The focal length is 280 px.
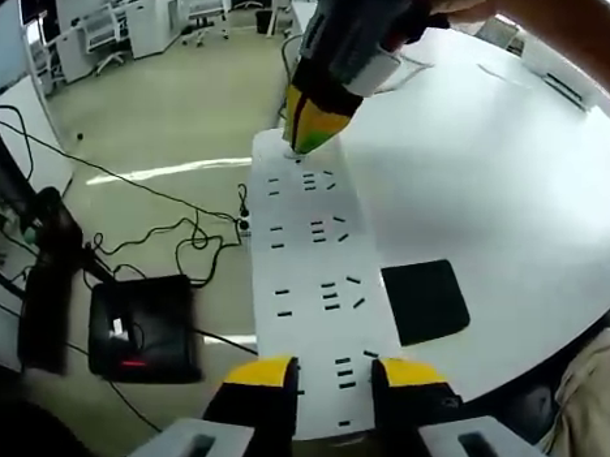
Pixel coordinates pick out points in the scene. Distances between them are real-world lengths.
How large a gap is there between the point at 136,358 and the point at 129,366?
0.134ft

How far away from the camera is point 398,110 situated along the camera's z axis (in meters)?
0.288

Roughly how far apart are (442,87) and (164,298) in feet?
3.143

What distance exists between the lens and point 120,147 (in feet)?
4.558

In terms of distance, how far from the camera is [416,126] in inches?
10.64

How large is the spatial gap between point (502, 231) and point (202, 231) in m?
1.056

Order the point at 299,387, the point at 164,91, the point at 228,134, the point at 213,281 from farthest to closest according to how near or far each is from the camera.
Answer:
the point at 164,91 → the point at 228,134 → the point at 213,281 → the point at 299,387

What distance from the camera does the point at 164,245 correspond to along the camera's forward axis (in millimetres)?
1017

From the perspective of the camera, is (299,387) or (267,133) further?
(267,133)

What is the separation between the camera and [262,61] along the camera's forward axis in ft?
7.171

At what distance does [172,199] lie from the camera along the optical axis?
3.790ft

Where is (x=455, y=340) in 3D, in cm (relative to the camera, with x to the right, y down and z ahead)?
(9.2, 7.0, 14.0)

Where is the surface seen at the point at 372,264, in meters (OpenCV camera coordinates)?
(0.038, 0.021, 0.153)

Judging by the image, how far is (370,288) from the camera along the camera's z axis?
14.5 cm

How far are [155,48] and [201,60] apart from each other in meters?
0.930

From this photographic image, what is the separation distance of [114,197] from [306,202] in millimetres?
1396

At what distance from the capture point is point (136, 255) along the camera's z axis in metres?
0.978

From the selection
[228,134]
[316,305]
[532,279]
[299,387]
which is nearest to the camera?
[299,387]

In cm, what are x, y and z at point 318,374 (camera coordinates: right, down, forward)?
(0.5, 7.1, 12.0)

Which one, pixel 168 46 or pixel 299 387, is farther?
pixel 168 46

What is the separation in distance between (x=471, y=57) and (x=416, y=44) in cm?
20.2

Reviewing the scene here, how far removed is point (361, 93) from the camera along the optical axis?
14.3cm

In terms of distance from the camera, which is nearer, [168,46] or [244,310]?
[244,310]
